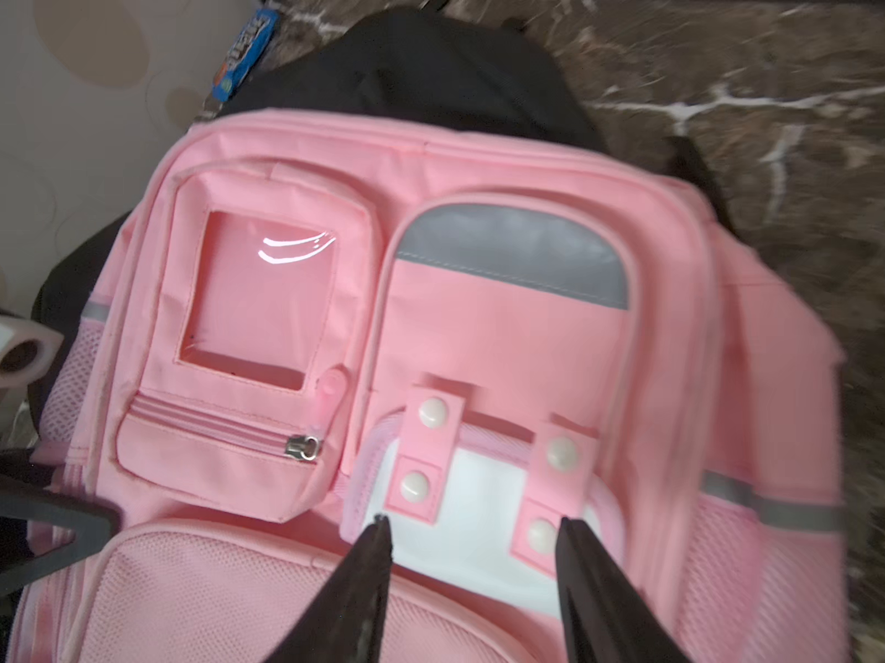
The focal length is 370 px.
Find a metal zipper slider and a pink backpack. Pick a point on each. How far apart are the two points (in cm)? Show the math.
Metal zipper slider: at (301, 445), depth ≈ 17.6 cm
Pink backpack: at (467, 335), depth ≈ 16.9 cm
Offset across the image ≈ 9.3 cm
Depth offset = 17.6 - 16.9 = 0.7 cm
Straight-line distance = √(offset across the image² + depth offset²) = √(9.3² + 0.7²) = 9.3 cm
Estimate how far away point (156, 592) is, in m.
0.179
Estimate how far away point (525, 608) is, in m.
0.156
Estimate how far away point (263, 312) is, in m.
0.194
